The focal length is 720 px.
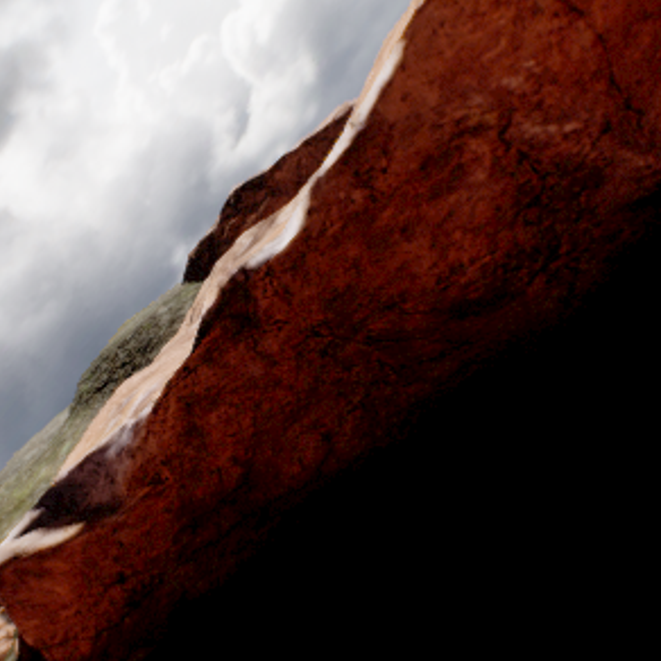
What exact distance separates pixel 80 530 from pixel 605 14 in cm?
1732

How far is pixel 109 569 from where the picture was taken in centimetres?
1917

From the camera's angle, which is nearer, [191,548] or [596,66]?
[596,66]

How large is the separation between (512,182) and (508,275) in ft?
7.42

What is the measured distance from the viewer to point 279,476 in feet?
64.1

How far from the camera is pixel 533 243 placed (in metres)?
17.5

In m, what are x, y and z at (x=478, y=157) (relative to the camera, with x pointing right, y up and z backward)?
(2.85, 3.56, -16.08)

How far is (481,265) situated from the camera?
1725 cm

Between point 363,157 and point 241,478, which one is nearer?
point 363,157

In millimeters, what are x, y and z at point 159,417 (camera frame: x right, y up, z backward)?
(-4318, -2168, -17316)

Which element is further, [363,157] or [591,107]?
[591,107]

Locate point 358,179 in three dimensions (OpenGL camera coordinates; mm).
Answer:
(409, 3119, -15657)

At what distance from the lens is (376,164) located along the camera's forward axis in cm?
1561

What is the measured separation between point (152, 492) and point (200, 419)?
2.40 m

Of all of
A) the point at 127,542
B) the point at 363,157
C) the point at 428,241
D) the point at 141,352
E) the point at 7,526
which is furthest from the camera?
the point at 141,352

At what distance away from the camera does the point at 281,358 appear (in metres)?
17.9

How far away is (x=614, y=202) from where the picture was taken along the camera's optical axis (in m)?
17.7

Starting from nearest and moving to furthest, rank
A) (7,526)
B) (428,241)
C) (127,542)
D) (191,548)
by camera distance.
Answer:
1. (428,241)
2. (127,542)
3. (191,548)
4. (7,526)

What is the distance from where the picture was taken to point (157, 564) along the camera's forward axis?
19679 millimetres

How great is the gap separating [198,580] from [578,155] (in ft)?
48.2

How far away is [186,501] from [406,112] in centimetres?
1083

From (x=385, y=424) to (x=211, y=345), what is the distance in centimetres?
549

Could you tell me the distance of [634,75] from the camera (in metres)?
17.3
